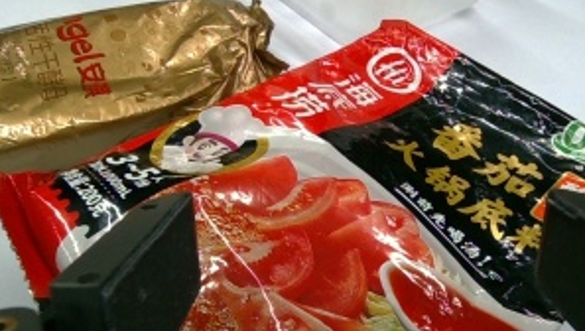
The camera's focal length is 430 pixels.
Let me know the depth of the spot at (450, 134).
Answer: around 18.3 cm
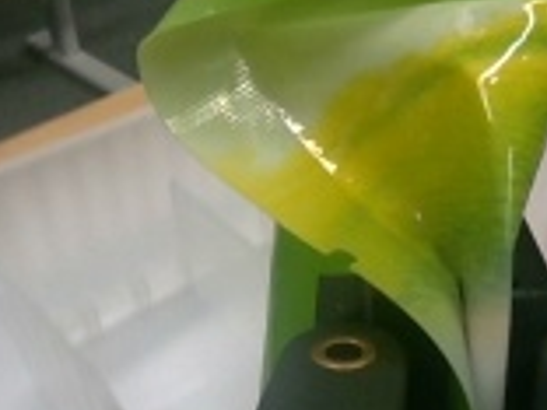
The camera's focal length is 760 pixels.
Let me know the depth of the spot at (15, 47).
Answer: around 207.0 cm
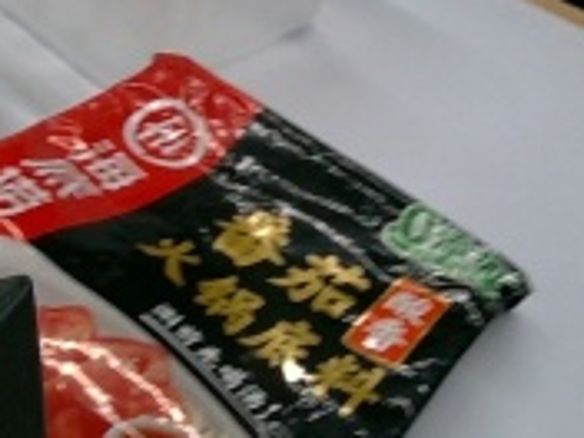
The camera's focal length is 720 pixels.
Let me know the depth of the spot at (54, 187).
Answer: around 19.7 cm
